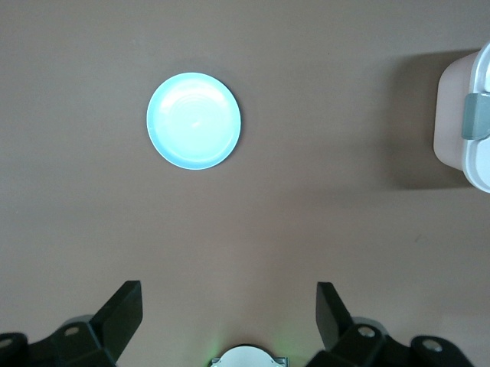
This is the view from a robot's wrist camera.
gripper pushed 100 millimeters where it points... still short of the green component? yep
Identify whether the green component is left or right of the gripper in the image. right
